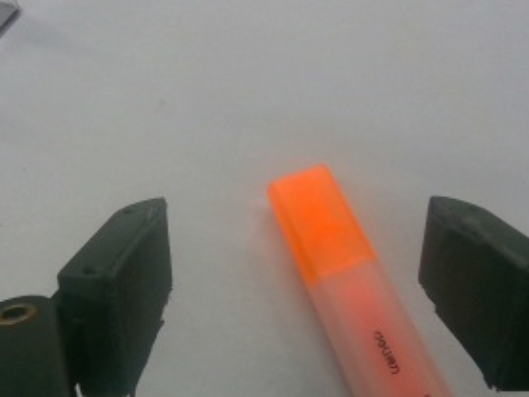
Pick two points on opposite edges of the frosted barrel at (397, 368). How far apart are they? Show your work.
True size ≈ 2.4 cm
Opposite edges: (353, 393), (427, 352)
Size in pixels = √((427 − 353)² + (393 − 352)²) = 85 px
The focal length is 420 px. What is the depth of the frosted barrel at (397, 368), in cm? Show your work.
Depth = focal length × true size / size in pixels = 420 × 2.4 / 85 = 11.9 cm
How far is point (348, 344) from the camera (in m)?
0.121
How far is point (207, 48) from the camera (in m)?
0.202
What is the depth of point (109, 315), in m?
0.069
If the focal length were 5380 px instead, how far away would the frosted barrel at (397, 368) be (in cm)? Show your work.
Depth = focal length × true size / size in pixels = 5380 × 2.4 / 85 = 151.9 cm
